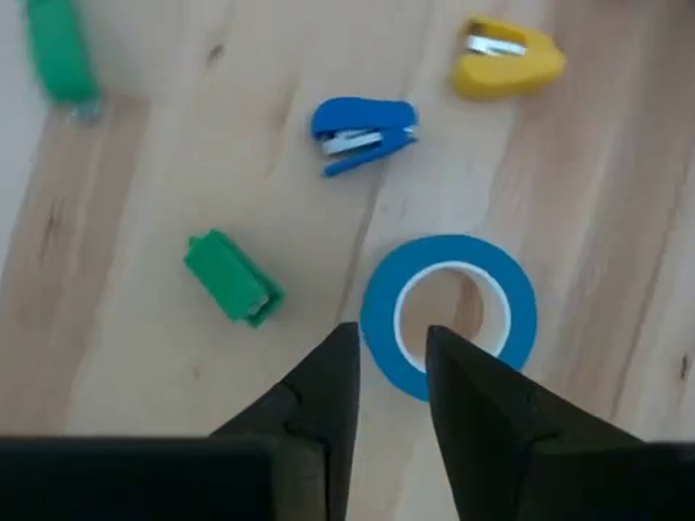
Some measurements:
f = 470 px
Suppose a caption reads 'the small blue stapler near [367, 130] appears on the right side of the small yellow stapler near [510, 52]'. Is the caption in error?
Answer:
Yes
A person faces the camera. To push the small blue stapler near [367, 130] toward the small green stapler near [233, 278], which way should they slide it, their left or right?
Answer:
Right
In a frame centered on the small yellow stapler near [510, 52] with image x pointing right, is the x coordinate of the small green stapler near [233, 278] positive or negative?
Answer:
Negative
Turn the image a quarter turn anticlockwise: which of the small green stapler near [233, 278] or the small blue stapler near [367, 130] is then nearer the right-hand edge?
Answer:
The small green stapler
